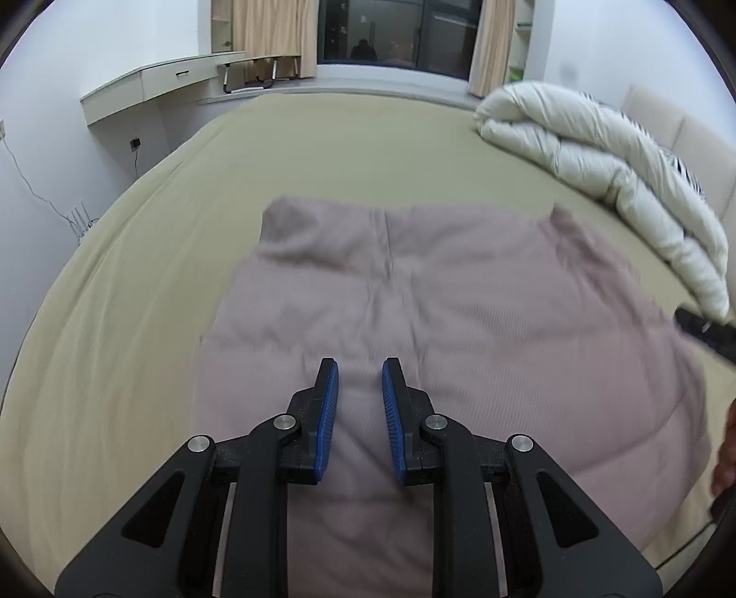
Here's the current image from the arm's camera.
Question: depth check: the spot at pixel (462, 72) beyond the spot at pixel (310, 421)?
A) Yes
B) No
Answer: A

Question: Determine whether the spot at pixel (486, 198) is positioned at a distance of less than 40 inches from the camera.
A) No
B) Yes
Answer: B

Question: Need depth of the spot at pixel (156, 160) from the camera.
A) 26.6 inches
B) 57.6 inches
Answer: B

Question: what is distance between the spot at pixel (462, 72) and the spot at pixel (297, 469)
A) 251.0 inches
B) 72.8 inches
C) 135.1 inches
Answer: C

Question: Could you estimate how far the spot at pixel (297, 469) is from the camera?
A) 2.4 inches
B) 4.7 inches
Answer: A

